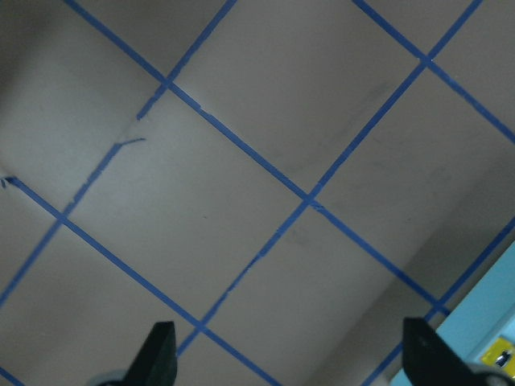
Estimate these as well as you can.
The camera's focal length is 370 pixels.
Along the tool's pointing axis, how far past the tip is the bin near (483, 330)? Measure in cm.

approx. 27.4 cm

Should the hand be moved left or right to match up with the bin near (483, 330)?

right

